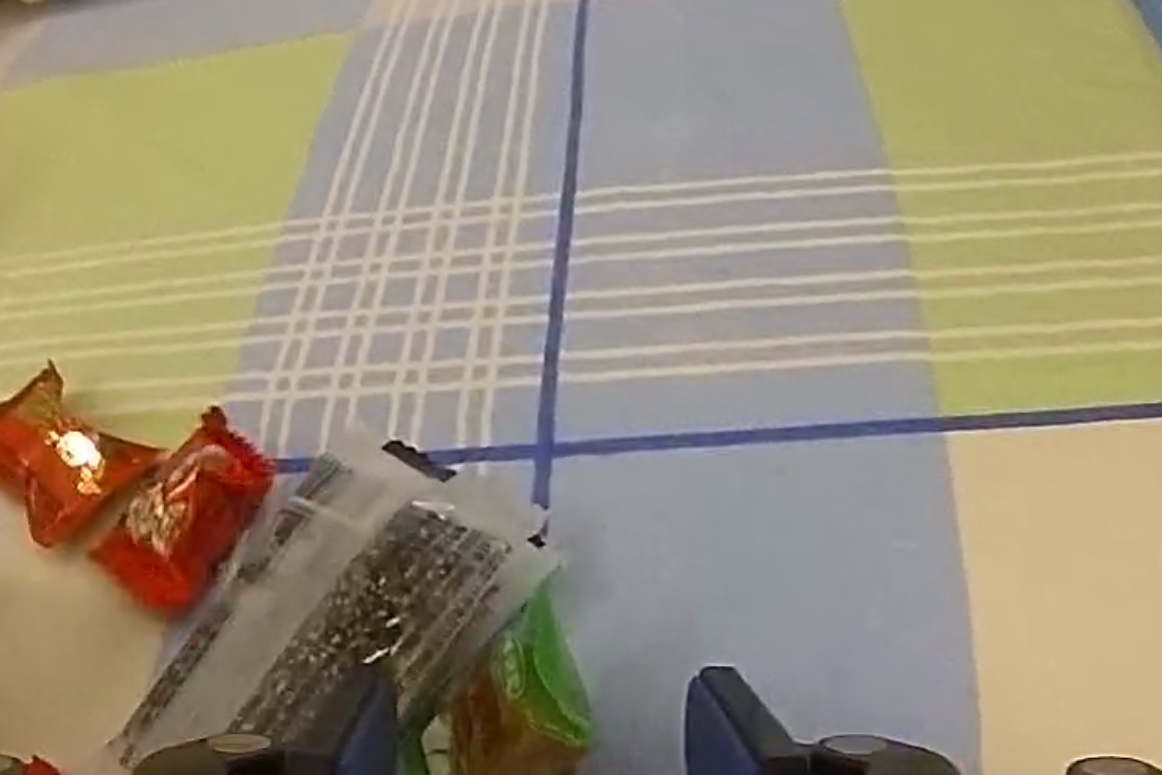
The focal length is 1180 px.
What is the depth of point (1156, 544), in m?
0.182
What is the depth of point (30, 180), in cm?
33.6
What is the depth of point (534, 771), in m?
0.167
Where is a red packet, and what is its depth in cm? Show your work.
Pixel: (167, 541)
Endpoints: (131, 593), (240, 437)
Size in pixels = sqrt((240 - 131)**2 + (593 - 437)**2) = 190 px
True size ~ 3.7 cm
Depth = focal length * true size / size in pixels = 1180 * 3.7 / 190 = 23.0 cm
